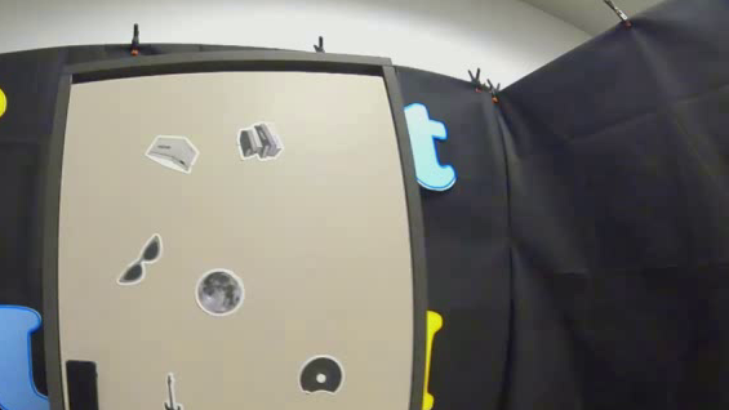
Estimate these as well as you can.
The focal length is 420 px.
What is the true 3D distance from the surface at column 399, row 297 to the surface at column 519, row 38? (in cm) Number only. 186.7
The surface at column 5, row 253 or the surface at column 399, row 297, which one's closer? surface at column 399, row 297
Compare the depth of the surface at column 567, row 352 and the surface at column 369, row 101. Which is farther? surface at column 567, row 352
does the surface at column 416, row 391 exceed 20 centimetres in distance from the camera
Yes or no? yes
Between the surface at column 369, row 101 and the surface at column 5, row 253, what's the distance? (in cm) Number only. 82.4
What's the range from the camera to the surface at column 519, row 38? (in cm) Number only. 178.6
